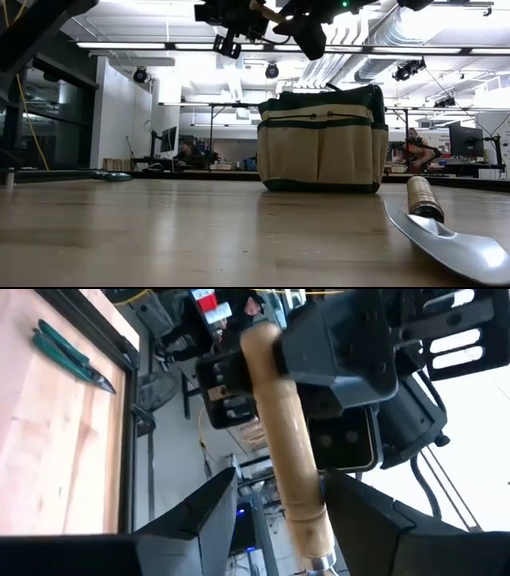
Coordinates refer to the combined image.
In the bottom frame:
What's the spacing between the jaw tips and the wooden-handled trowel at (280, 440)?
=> approx 22 millimeters
